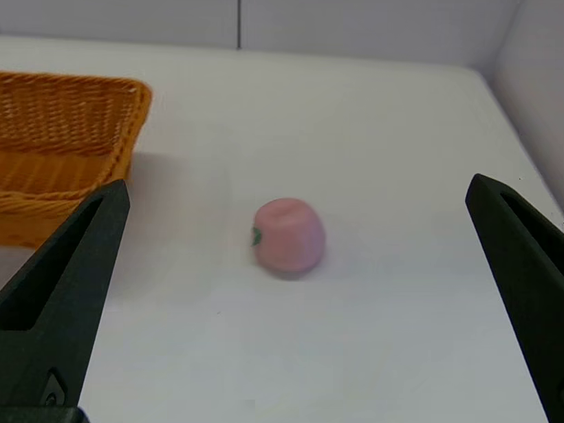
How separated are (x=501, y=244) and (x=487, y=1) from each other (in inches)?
24.67

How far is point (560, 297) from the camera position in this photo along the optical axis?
0.286 feet

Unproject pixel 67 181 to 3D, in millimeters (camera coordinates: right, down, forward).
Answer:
(-216, -30, 432)

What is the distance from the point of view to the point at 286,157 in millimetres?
487

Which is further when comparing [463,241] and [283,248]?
[463,241]

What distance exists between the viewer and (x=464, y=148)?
51.9 centimetres

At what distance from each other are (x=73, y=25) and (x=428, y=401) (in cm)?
69.4

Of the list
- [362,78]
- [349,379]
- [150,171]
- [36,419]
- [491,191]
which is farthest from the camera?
[362,78]

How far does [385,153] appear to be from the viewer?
0.50 metres

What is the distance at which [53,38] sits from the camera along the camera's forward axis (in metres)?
0.68

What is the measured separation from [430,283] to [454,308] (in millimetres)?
27

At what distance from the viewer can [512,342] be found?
0.34m

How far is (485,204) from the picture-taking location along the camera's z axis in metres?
0.12

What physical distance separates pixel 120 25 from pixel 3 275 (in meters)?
0.46

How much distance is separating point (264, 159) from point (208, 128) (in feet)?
0.28

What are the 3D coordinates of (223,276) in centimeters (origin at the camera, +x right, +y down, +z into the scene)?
(-4.8, 5.3, 36.4)

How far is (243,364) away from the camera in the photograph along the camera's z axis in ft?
1.02

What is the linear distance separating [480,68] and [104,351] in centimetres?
64.9

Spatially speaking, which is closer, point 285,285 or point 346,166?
point 285,285

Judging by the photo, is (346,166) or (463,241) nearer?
(463,241)

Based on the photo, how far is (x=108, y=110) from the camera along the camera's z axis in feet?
1.42

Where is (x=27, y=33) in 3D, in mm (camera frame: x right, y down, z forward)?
(-406, -284, 678)

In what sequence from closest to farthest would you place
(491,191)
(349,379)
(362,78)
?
(491,191) → (349,379) → (362,78)
